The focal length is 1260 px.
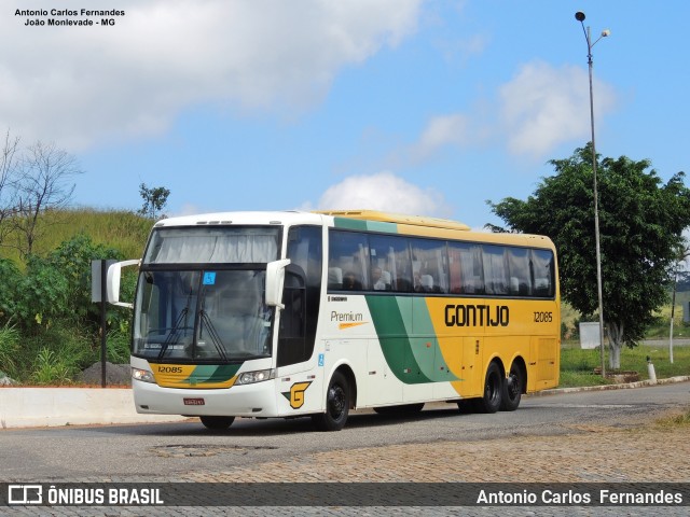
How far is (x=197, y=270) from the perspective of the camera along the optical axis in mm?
18875

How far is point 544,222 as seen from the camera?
4969cm

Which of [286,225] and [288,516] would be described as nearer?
[288,516]

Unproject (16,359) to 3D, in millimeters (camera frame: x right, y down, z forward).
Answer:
(-7224, 2218, 27641)

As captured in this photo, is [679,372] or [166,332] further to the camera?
[679,372]

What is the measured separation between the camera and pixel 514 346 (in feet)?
85.2

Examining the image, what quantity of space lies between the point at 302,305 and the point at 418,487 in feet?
25.0

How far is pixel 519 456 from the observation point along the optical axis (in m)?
14.4

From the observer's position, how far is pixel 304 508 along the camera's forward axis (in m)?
10.5

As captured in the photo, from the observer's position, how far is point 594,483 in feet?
39.7

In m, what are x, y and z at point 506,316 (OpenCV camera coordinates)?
(3.27, 1.17, 25.50)

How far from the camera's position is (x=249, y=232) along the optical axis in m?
19.1

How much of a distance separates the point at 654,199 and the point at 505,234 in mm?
23578

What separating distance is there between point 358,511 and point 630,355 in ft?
179

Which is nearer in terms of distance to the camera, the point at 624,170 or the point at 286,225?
the point at 286,225

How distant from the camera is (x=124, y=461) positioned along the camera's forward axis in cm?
1424

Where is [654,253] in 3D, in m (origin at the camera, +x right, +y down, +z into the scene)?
(12.05, -0.19, 48.84)

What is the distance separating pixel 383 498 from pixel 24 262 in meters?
27.2

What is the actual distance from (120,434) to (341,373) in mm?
3676

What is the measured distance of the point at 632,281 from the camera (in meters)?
48.5

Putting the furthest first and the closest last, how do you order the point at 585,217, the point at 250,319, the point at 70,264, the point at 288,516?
the point at 585,217 > the point at 70,264 > the point at 250,319 > the point at 288,516

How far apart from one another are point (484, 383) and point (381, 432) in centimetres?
578

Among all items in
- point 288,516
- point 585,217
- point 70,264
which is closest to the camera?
point 288,516
